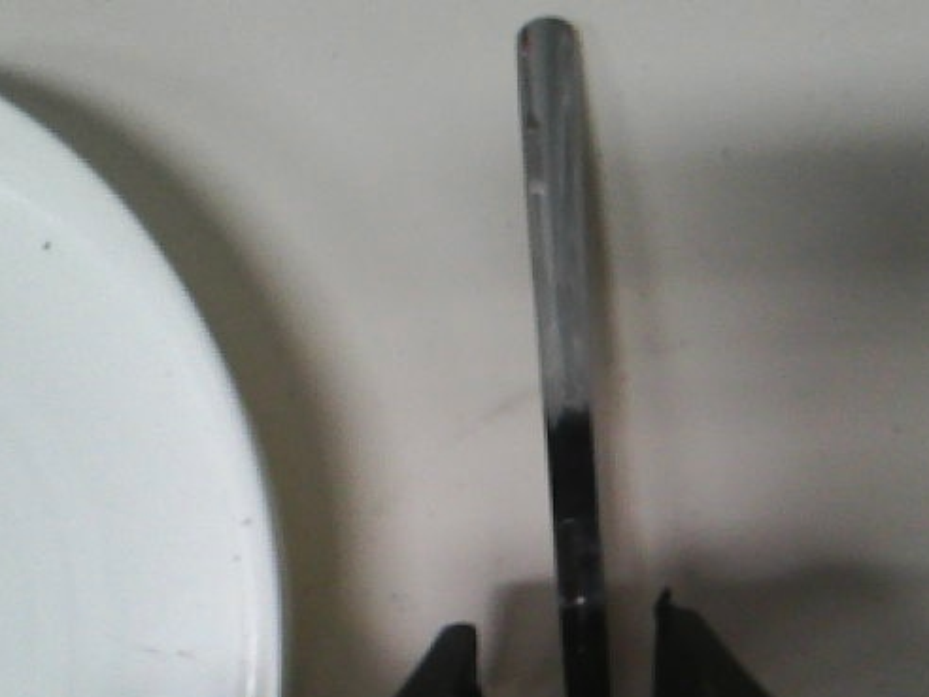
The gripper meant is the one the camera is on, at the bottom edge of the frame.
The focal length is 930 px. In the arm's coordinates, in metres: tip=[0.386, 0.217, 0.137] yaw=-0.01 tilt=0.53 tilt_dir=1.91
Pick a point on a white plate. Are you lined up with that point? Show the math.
White plate: pixel (116, 565)
Spot straight below the gripper: (594, 674)
Error right in the image ≈ -0.073 m
Error up in the image ≈ 0.016 m
Image right, in the arm's axes = (cos(yaw), sin(yaw)) = (cos(-0.01), sin(-0.01)) = (1.000, -0.010)
Image up, in the arm's axes = (-sin(yaw), cos(yaw)) = (0.010, 1.000)
Move = error right × image right + error up × image up = -0.073 × (1.000, -0.010) + 0.016 × (0.010, 1.000) = (-0.073, 0.017) m
Goal = tip + move = (0.386, 0.217) + (-0.073, 0.017) = (0.313, 0.234) m
Distance to move = √((-0.073)² + 0.017²) = 0.075 m
Lined up (within 0.02 m)? 0.075 ≥ 0.02, so no
